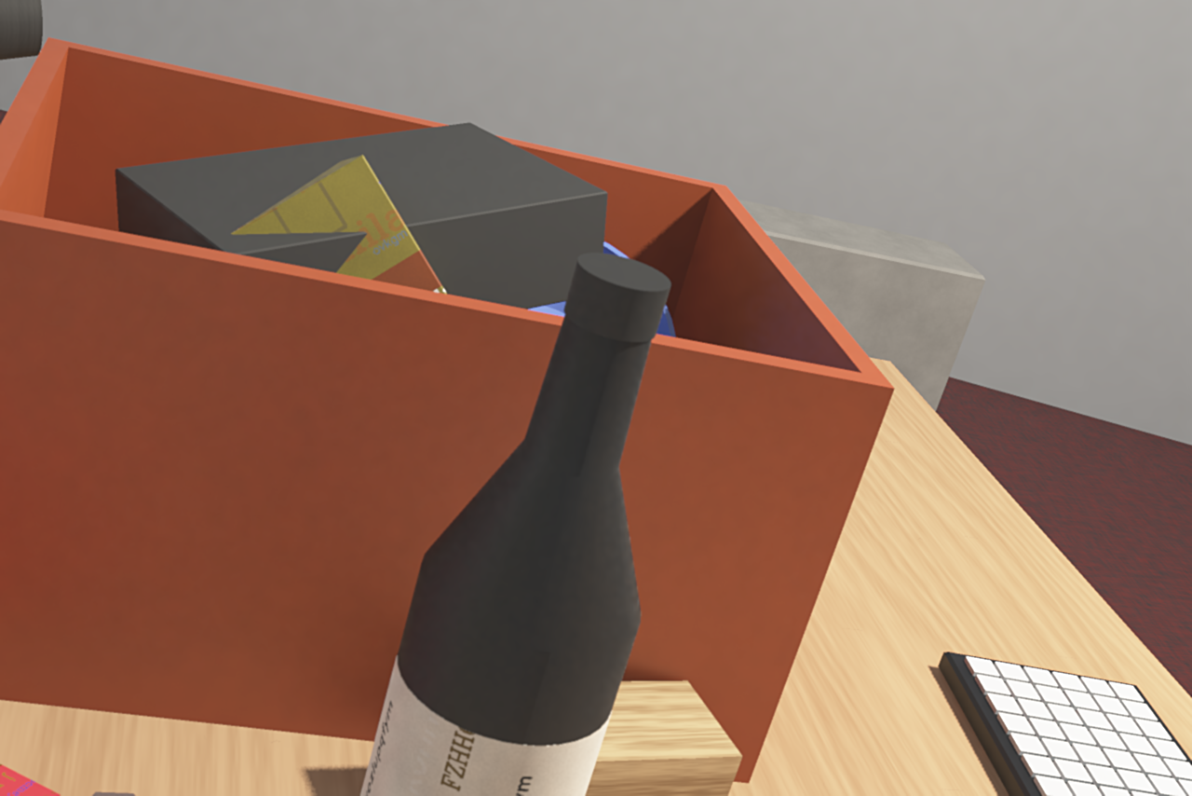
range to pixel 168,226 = 743 mm
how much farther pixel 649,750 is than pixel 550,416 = 204 mm
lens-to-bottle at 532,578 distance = 506 mm
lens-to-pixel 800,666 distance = 927 mm
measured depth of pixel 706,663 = 770 mm
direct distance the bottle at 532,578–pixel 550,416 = 51 mm
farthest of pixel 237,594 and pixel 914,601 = pixel 914,601
